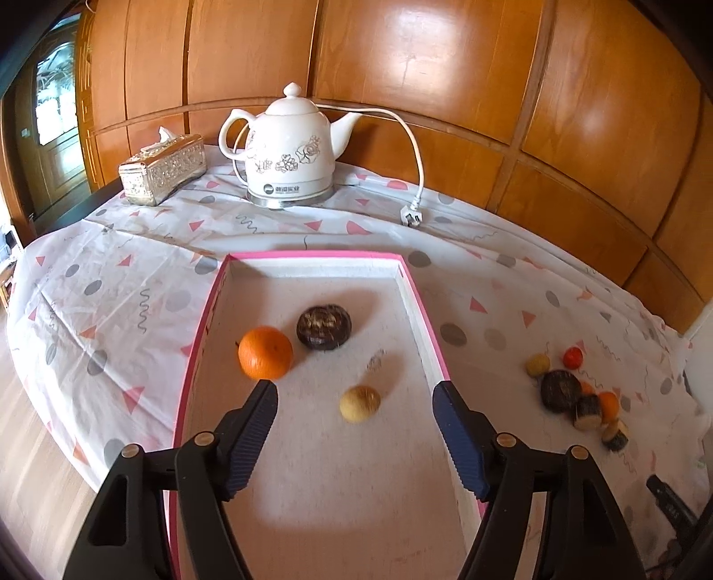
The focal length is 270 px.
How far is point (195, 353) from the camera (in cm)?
17.9
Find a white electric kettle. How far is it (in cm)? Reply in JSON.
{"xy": [293, 146], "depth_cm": 32.9}
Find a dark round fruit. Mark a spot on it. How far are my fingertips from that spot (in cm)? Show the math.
Where the fingertips would meet: pixel (353, 382), depth: about 13.1 cm
Dark round fruit: pixel (323, 327), depth: about 21.4 cm
Forward = object depth - fingertip depth = 21.4 - 13.1 = 8.3 cm
Right of the fingertips: about -2.4 cm
Down from the fingertips: about -2.2 cm
Total distance = sqrt(forward^2 + right^2 + down^2) = sqrt(8.3^2 + (-2.4)^2 + (-2.2)^2) = 8.9 cm
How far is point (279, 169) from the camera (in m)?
0.35
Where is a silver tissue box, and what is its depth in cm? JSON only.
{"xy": [161, 167], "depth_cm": 36.5}
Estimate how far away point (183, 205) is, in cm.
37.4
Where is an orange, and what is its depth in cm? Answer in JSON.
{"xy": [263, 349], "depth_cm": 17.9}
